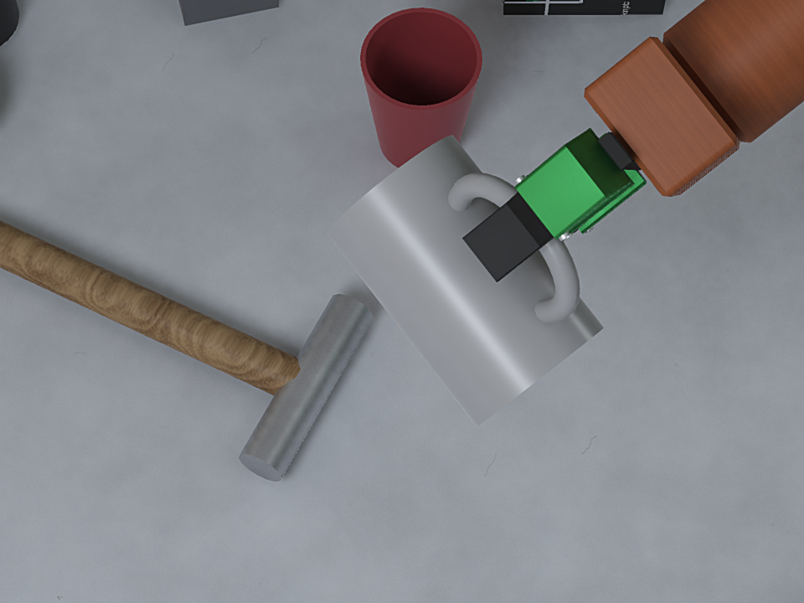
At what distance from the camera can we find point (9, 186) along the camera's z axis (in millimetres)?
1273

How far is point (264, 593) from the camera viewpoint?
1.16m

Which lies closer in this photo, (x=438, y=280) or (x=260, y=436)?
(x=438, y=280)

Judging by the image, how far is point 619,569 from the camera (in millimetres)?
1166

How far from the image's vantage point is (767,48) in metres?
0.84

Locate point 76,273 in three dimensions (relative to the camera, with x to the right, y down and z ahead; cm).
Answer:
(-18.4, -1.6, 121.8)

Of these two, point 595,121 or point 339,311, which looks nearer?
point 339,311

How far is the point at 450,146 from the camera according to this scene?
2.924 feet

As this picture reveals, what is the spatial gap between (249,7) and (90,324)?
231mm

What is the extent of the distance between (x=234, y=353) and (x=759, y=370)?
29.7cm

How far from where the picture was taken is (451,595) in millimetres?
1159

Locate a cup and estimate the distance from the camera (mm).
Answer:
[419, 75], 1274 mm

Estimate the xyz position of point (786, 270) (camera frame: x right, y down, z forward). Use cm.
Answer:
(22.4, -1.8, 125.1)

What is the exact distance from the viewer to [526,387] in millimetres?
870

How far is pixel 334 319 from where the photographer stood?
1.21m

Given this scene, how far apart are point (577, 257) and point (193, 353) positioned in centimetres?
23.1

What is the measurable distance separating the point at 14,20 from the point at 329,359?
306mm
